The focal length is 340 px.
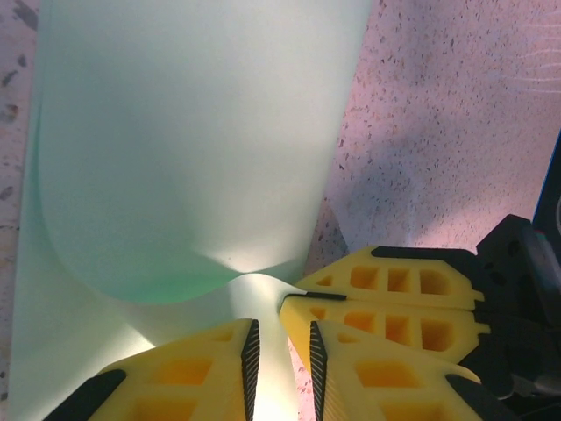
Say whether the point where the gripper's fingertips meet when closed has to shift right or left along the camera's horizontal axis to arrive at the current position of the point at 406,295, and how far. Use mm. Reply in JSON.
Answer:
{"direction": "right", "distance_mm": 42}

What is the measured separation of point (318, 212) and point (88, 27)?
98mm

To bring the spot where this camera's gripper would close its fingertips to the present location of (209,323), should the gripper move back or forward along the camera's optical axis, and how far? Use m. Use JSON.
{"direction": "forward", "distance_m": 0.021}

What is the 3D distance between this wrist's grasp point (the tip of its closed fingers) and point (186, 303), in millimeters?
33

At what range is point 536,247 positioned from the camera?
0.13 meters

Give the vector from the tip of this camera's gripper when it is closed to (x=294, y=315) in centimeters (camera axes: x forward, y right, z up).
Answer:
(2.7, 0.4, -0.3)

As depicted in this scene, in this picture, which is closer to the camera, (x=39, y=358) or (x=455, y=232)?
(x=39, y=358)

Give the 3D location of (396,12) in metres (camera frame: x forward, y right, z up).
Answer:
(0.141, 0.048, 0.082)

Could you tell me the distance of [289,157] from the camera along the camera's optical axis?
0.12m

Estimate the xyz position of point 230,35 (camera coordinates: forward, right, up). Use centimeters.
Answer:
(9.3, -1.4, 4.8)

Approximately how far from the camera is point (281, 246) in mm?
130

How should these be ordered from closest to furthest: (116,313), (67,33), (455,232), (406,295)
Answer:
(67,33) < (116,313) < (406,295) < (455,232)

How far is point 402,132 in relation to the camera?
0.17 m

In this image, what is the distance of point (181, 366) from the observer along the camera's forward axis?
0.07 meters

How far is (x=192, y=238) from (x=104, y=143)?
0.04 meters

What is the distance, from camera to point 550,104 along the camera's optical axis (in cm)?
38.0

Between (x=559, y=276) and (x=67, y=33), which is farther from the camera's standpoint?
(x=559, y=276)

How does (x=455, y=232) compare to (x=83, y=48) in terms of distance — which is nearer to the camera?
(x=83, y=48)

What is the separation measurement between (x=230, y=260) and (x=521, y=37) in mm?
286

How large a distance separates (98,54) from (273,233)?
76 mm

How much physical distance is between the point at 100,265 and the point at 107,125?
0.112ft

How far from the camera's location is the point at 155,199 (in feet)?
0.30

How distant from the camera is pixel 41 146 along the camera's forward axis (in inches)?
2.77

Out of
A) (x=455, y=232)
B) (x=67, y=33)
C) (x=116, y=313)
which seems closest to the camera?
(x=67, y=33)

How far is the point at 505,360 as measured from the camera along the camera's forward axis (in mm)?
96

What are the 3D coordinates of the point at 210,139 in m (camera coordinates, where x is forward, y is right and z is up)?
(0.097, -0.020, 0.020)
